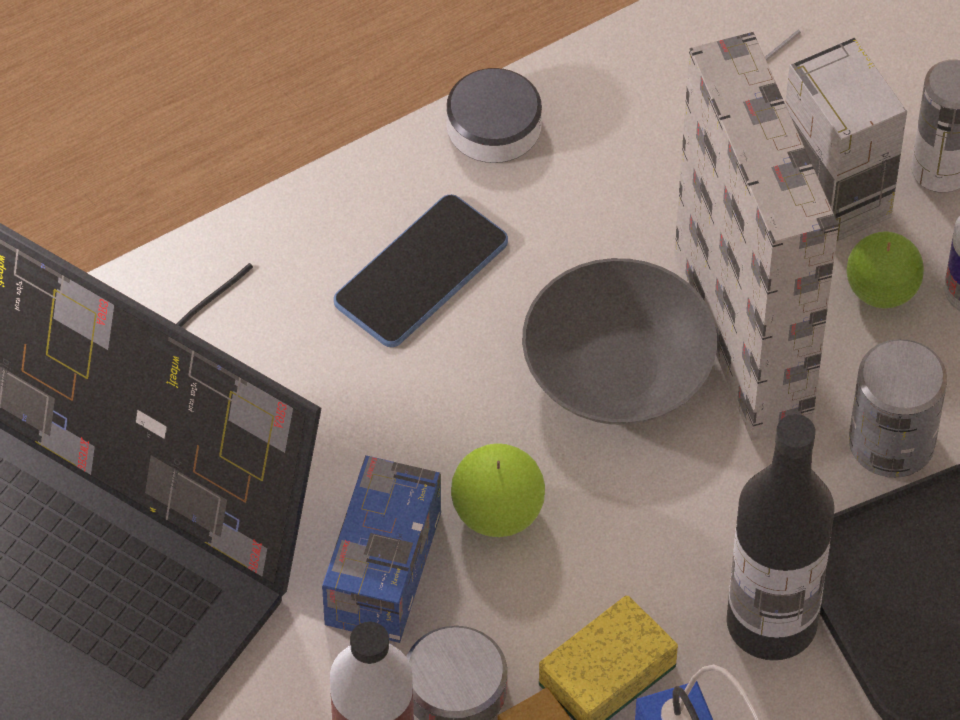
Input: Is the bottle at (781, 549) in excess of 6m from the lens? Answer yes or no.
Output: no
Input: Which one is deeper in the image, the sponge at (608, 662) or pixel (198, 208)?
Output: Given pixel (198, 208) and the sponge at (608, 662), the farther one from the lens is pixel (198, 208).
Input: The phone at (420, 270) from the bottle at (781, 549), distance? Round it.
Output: In the real scene, the phone at (420, 270) and the bottle at (781, 549) are separated by 0.5m, point to point.
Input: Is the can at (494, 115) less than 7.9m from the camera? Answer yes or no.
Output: yes
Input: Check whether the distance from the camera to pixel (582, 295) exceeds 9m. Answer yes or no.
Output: no
